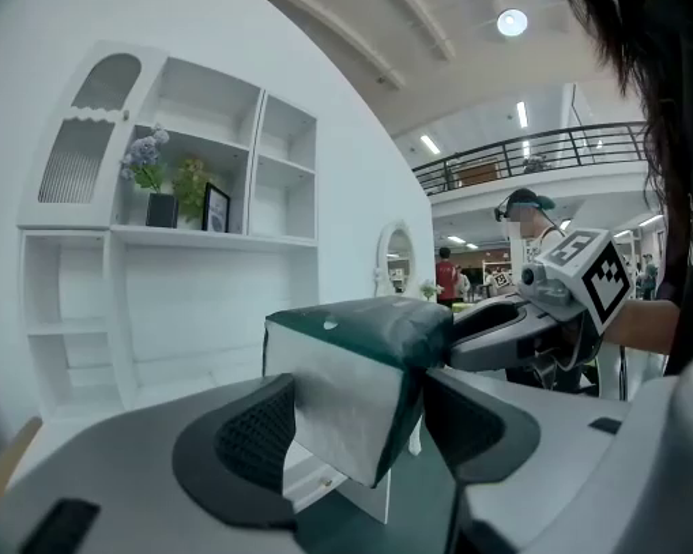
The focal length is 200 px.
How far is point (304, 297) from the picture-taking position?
0.917 m

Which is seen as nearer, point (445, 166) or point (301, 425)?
point (301, 425)

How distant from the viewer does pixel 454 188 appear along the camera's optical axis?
378.9cm

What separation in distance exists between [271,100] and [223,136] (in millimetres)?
272

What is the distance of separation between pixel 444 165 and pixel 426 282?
136.68 inches

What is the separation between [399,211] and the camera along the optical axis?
6.001 feet

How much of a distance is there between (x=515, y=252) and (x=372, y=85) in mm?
5076

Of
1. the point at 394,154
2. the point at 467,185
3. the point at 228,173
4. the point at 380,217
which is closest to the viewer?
the point at 228,173

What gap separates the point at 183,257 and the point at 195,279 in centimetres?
9.7

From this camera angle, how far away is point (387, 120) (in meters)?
4.467

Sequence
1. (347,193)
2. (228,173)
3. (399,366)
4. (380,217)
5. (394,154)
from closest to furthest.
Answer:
(399,366)
(228,173)
(347,193)
(380,217)
(394,154)

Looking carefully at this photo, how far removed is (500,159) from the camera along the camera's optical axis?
10.647 ft

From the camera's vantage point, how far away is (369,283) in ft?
4.803

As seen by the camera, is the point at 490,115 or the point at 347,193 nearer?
the point at 347,193

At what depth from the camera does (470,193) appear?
3.439 meters

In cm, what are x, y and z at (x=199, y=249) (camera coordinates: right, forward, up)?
(-58.7, 72.3, 10.7)

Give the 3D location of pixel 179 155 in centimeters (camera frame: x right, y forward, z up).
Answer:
(-59.9, 55.3, 42.8)

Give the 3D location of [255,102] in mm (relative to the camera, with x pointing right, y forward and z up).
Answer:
(-380, 653, 711)

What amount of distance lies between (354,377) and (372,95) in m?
6.235

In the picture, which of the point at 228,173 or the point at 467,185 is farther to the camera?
the point at 467,185

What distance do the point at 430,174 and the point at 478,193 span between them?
50.99 inches

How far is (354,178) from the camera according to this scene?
1.400 metres

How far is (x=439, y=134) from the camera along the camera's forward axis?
4634mm
